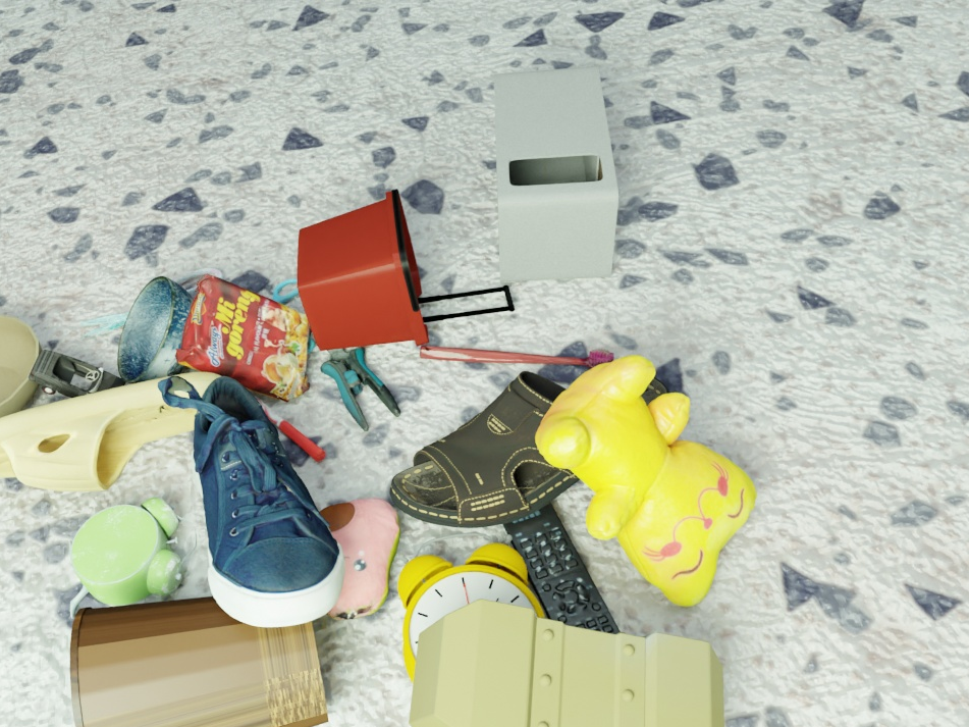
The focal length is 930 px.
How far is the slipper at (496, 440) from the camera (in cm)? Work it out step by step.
Edges: (403, 511), (563, 389)
Actual span parallel to the image plane ≈ 17.5 cm
Span in the image = √((563 - 403)² + (511 - 389)²) = 201 px
Depth = focal length × actual span / span in the image = 930 × 17.5 / 201 = 81.0 cm
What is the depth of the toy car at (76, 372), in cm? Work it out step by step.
Edges: (39, 354), (124, 383)
Actual span parallel to the image plane ≈ 9.2 cm
Span in the image = √((124 - 39)² + (383 - 354)²) = 90 px
Depth = focal length × actual span / span in the image = 930 × 9.2 / 90 = 95.1 cm
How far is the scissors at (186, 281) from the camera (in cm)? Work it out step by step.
Edges: (82, 333), (223, 271)
Actual span parallel to the image plane ≈ 17.2 cm
Span in the image = √((223 - 82)² + (333 - 271)²) = 154 px
Depth = focal length × actual span / span in the image = 930 × 17.2 / 154 = 103.9 cm
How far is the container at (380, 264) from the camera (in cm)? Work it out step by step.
Edges: (338, 348), (499, 287)
Actual span parallel to the image plane ≈ 17.4 cm
Span in the image = √((499 - 338)² + (348 - 287)²) = 172 px
Depth = focal length × actual span / span in the image = 930 × 17.4 / 172 = 94.1 cm
